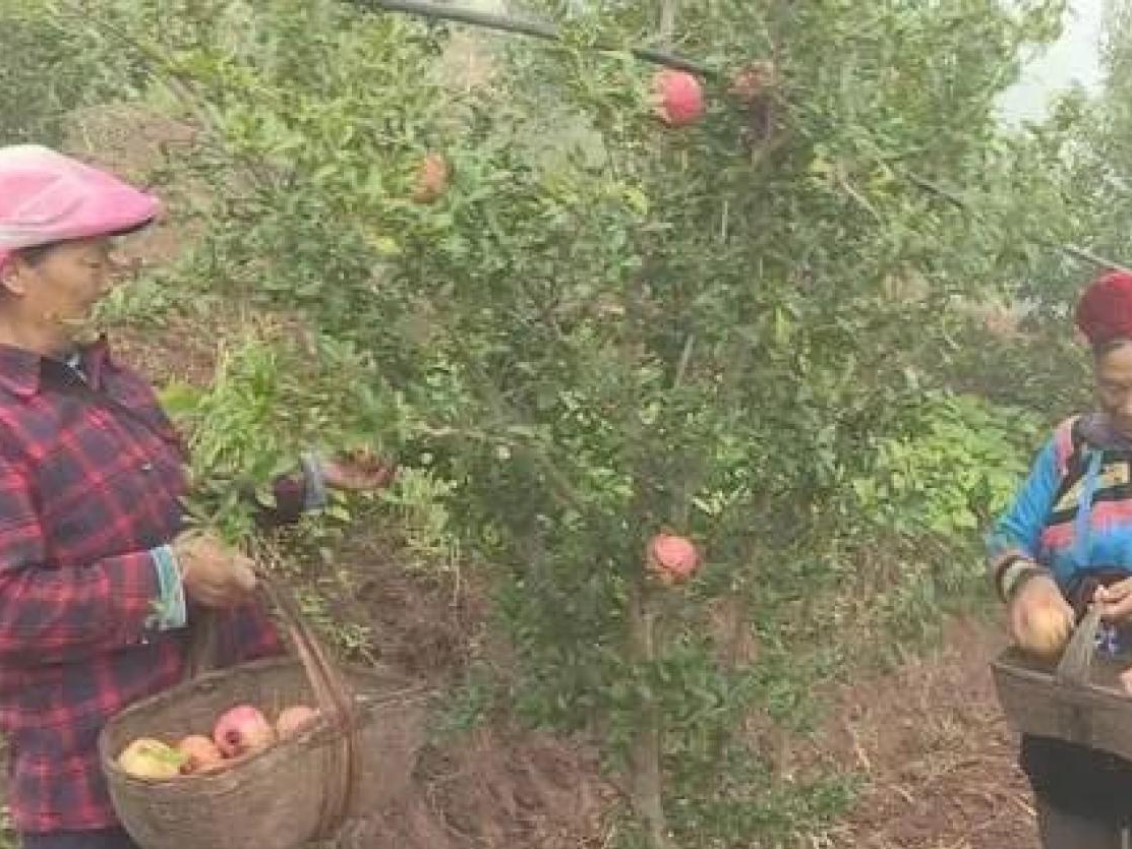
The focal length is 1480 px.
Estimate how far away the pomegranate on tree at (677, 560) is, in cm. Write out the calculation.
Opposite edges: (646, 557), (700, 557)
Physical size ~ 8.8 cm
Apparent size = 700 - 646 = 54 px
Depth = focal length * physical size / apparent size = 1480 * 8.8 / 54 = 241.2 cm
